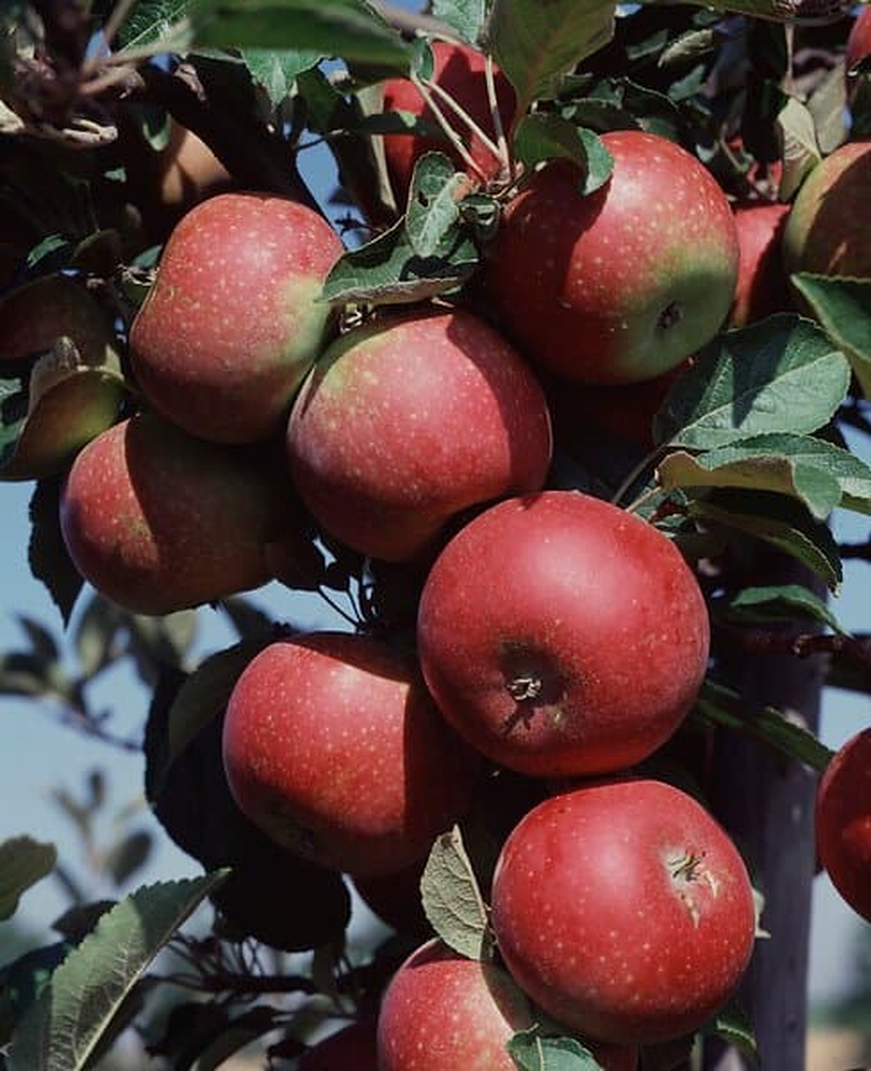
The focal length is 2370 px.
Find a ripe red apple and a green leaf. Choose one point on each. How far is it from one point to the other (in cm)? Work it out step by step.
Ripe red apple: at (561, 634), depth ≈ 61.2 cm
Green leaf: at (755, 386), depth ≈ 66.6 cm
Offset across the image ≈ 8.8 cm
Depth offset = 66.6 - 61.2 = 5.4 cm
Straight-line distance = sqrt(offset across the image^2 + depth offset^2) = sqrt(8.8^2 + 5.4^2) = 10.3 cm
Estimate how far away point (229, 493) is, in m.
0.69
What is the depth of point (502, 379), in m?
0.65
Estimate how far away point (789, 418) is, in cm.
65.6
